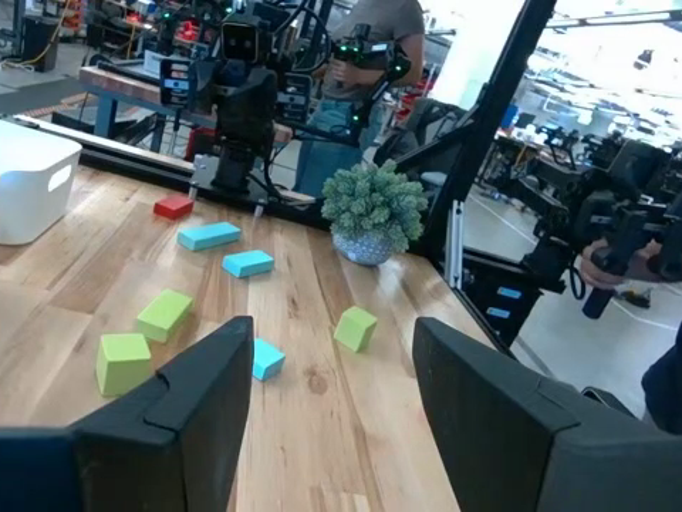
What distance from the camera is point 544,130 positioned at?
415.7cm

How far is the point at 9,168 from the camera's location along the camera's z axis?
1.628ft

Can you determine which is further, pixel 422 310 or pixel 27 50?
pixel 27 50

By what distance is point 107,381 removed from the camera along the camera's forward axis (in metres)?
0.30

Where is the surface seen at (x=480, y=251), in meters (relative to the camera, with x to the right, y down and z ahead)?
(0.265, -0.009, 0.908)

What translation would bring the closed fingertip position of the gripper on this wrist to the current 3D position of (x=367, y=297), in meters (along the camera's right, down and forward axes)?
(0.032, 0.034, 0.488)

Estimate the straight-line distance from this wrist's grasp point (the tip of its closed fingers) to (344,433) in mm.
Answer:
275

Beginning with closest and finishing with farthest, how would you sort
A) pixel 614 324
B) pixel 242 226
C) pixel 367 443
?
pixel 367 443
pixel 242 226
pixel 614 324

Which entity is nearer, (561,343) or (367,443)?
(367,443)

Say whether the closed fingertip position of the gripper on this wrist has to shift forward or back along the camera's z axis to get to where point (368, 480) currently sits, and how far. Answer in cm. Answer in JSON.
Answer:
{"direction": "forward", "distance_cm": 21.4}

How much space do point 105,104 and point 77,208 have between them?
56.07 inches

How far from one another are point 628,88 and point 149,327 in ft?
15.78

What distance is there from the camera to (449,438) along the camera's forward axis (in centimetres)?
9.1

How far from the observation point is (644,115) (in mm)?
4139

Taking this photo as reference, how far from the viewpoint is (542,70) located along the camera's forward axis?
437.3cm

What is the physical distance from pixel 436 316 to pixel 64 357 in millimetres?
445

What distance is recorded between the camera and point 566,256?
0.90 metres

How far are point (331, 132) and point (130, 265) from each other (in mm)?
1570

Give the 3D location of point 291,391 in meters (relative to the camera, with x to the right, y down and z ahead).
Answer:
(-0.041, 0.113, 0.379)

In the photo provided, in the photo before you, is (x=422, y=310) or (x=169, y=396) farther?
(x=422, y=310)

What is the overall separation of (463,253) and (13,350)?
71.8cm

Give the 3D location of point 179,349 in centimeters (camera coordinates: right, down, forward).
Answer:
(-13.6, 7.9, 37.6)

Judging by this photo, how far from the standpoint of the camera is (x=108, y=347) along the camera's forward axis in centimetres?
30.5

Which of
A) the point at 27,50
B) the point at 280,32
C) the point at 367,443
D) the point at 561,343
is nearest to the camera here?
the point at 367,443

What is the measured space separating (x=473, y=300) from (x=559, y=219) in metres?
0.21

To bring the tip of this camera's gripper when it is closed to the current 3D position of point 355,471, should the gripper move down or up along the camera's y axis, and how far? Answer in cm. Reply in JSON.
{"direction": "down", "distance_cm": 13.2}

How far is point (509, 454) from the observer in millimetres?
73
